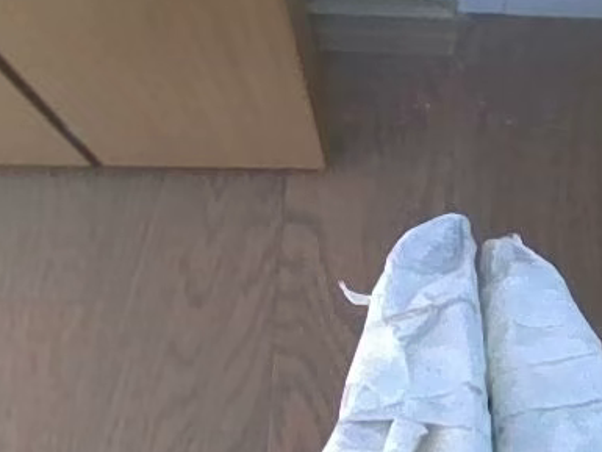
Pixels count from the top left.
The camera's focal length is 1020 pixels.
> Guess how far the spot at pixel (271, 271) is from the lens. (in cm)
Estimated at 74.4 centimetres.
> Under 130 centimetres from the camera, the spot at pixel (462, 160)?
Yes
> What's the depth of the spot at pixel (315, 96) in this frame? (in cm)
Roughly 63.4 centimetres.
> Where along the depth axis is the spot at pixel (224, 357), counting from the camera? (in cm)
72.9 centimetres.
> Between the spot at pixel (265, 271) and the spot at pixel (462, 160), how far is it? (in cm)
About 16.7 centimetres.
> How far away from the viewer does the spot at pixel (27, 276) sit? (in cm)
The depth is 75.2 centimetres.
